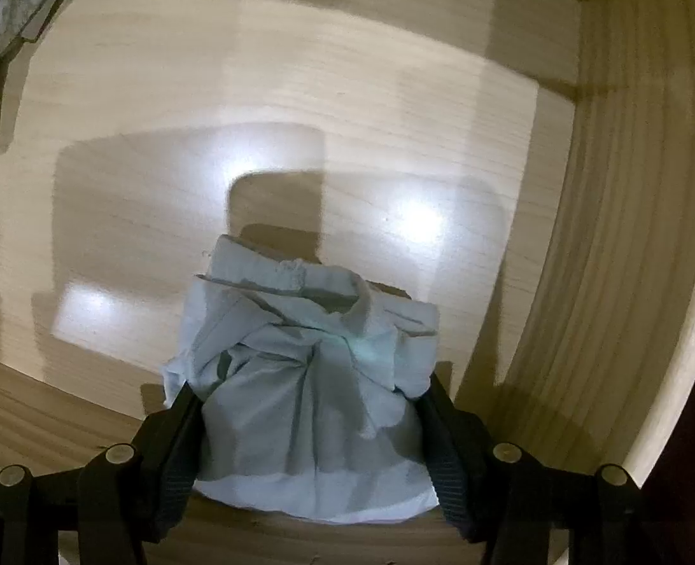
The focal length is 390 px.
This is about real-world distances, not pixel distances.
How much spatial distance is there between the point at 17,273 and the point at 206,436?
10.3 centimetres

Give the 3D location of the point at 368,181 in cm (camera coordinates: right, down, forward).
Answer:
(0.7, -3.1, 11.9)

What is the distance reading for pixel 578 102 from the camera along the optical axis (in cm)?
12.0

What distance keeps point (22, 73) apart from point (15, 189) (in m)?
0.048

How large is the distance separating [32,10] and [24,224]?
3.59 inches

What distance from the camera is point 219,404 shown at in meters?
0.088

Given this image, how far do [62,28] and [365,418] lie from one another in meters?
0.169

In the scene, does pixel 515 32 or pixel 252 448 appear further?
pixel 515 32

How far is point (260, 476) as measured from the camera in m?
0.086

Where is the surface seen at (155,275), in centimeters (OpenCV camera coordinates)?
(-6.3, -0.2, 11.8)

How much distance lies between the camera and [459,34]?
112 millimetres

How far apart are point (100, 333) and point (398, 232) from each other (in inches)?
4.31

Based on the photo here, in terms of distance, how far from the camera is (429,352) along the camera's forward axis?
9.7 centimetres

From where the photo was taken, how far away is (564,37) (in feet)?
0.374

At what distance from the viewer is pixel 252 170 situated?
0.377 feet

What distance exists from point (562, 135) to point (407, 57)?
0.209 feet

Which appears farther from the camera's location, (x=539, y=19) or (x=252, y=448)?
(x=539, y=19)

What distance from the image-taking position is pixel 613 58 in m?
0.113

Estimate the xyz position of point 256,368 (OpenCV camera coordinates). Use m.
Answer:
(-0.021, 0.020, 0.090)

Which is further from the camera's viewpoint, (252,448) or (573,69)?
(573,69)

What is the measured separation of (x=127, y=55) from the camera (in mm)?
102
